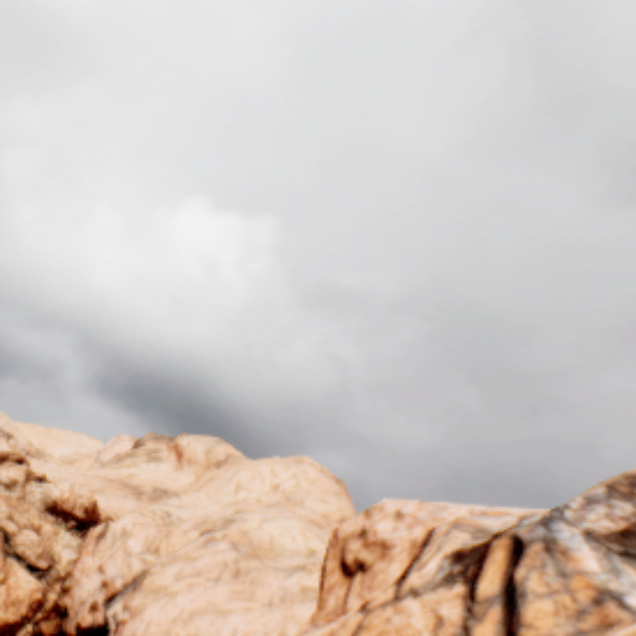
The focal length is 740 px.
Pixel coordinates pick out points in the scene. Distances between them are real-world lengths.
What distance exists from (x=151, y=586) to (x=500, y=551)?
15.0 metres

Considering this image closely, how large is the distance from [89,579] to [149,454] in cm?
2840

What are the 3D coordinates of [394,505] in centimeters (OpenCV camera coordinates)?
(228, 650, 2715)

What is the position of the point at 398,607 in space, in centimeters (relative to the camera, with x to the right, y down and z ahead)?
(186, 771, 2092)

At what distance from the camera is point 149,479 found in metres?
53.3

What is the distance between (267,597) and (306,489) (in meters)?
11.9

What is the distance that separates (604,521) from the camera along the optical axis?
64.1 feet

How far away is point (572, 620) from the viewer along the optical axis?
16676 mm

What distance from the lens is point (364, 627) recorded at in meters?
21.3

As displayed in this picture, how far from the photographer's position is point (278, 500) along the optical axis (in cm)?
3810

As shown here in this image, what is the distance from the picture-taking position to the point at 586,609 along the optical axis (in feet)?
54.7

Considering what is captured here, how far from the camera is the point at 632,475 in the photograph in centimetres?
2089

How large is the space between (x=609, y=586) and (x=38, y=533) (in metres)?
26.9

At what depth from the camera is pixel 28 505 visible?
116ft

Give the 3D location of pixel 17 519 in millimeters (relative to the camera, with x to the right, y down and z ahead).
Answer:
(-14614, 9704, 33607)

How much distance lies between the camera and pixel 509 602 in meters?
18.2

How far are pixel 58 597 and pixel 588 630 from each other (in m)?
25.9

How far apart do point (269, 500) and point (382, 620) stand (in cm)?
1797
